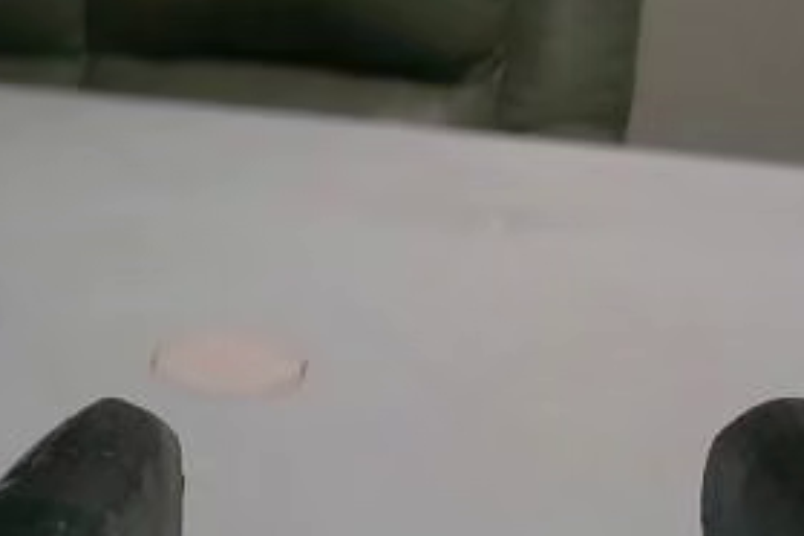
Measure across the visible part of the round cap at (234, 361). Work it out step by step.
Actual span ≈ 4.8 cm
Opposite edges: (154, 356), (306, 367)
Span in pixels = √((306 - 154)² + (367 - 356)²) = 152 px
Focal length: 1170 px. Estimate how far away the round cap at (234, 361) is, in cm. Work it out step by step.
Distance from the camera = focal length · actual span / span in pixels = 1170 · 4.8 / 152 = 36.9 cm
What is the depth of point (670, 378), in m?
0.389
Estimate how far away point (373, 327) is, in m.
0.405
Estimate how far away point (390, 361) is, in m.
0.380
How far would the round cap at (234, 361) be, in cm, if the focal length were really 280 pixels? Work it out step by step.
Distance from the camera = focal length · actual span / span in pixels = 280 · 4.8 / 152 = 8.8 cm
